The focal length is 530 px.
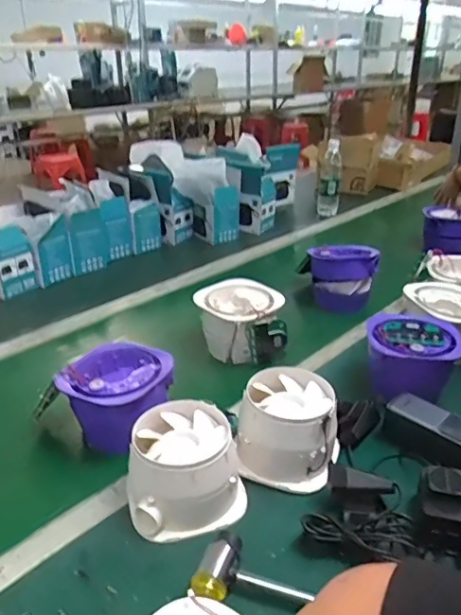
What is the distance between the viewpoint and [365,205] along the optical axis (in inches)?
70.98

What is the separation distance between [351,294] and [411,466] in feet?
1.438

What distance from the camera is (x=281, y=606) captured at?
1.689ft

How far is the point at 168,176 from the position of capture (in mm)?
1346

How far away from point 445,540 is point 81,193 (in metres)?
0.983

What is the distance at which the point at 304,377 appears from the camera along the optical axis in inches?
28.13

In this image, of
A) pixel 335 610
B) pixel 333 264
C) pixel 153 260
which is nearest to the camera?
pixel 335 610

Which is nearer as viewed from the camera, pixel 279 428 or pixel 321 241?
pixel 279 428

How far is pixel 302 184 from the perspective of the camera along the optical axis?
5.670 ft

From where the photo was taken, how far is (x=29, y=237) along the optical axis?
3.691ft

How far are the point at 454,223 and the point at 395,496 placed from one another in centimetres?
92.2

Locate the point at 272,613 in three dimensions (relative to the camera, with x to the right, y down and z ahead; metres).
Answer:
(0.041, 0.301, 0.515)

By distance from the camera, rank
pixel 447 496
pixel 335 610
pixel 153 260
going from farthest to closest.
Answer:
pixel 153 260
pixel 447 496
pixel 335 610

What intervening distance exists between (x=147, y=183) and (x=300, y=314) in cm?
49.1

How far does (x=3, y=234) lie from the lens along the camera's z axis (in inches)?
44.57

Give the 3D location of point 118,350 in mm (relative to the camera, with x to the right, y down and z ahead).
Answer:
(-159, 61, 762)

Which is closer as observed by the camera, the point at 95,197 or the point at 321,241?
the point at 95,197

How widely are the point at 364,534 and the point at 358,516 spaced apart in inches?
0.99

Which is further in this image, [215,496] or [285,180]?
[285,180]

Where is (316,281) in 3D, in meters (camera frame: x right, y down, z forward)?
(0.181, -0.055, 1.117)

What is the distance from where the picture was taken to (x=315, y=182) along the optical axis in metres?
1.707

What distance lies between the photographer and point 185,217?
1402 mm

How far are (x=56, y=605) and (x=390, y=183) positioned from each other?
1840 millimetres
